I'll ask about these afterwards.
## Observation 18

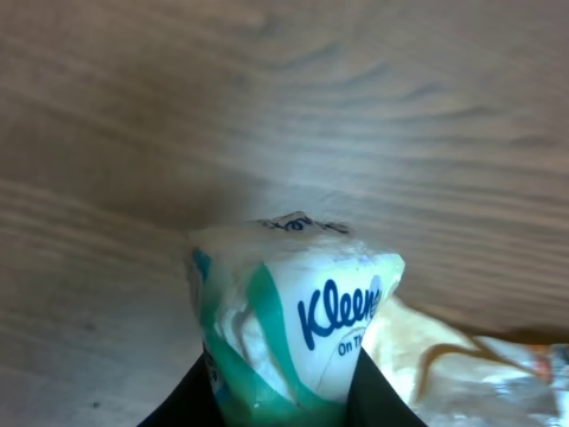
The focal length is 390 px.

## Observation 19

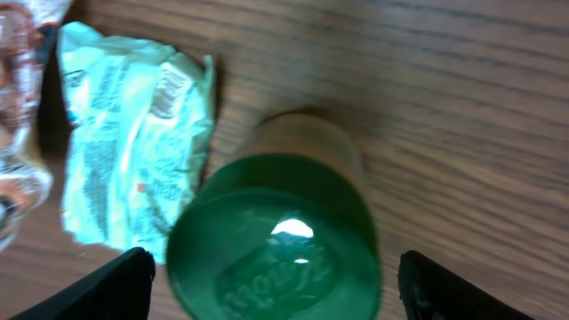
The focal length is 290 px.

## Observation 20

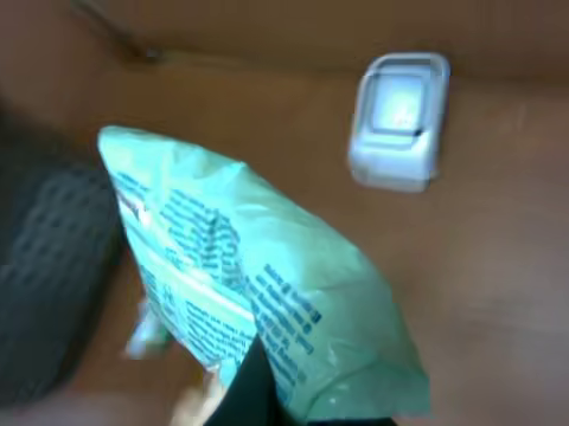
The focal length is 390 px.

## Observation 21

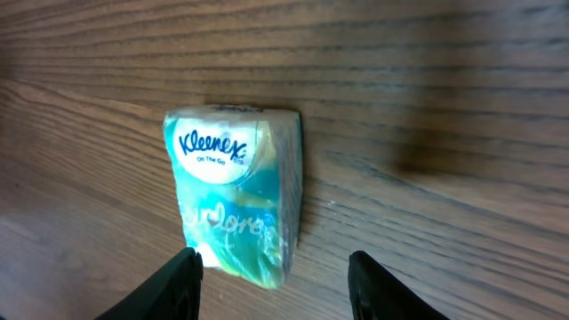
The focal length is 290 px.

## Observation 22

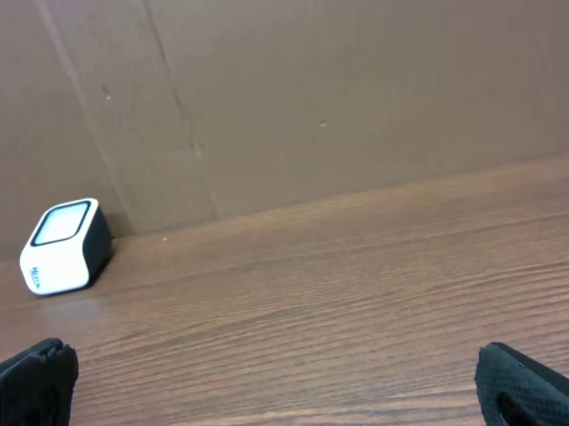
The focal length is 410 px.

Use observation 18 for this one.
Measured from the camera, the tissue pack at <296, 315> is 63mm away.
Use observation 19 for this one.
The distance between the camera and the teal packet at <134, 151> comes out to 147mm.
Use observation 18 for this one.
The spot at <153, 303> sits 206mm from the camera.
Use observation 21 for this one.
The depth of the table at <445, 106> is 97mm.
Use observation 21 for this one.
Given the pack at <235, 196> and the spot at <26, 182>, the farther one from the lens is the spot at <26, 182>.
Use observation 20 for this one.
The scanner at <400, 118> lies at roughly 410mm from the camera.
